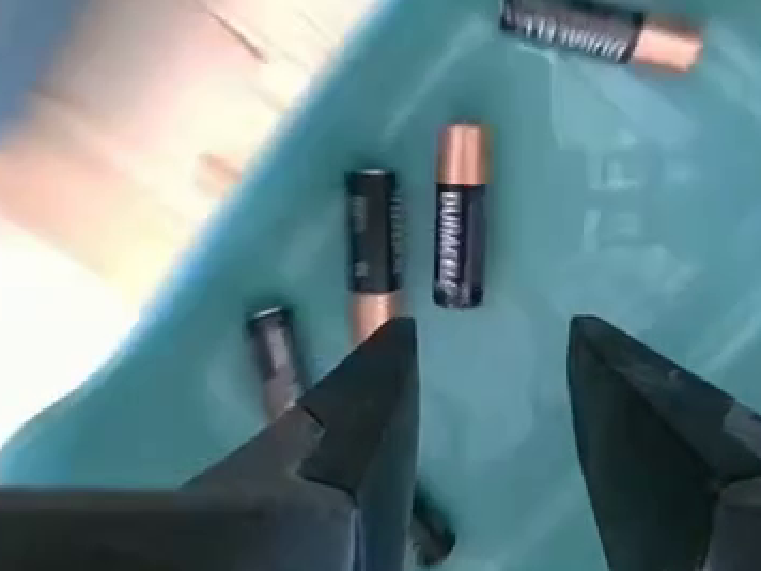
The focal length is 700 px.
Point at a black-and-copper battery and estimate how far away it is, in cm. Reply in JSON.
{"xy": [567, 22], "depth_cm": 16.5}
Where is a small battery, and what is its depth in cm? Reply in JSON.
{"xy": [272, 321], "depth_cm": 19.3}
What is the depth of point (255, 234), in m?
0.176
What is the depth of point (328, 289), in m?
0.196
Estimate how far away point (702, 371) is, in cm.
18.9
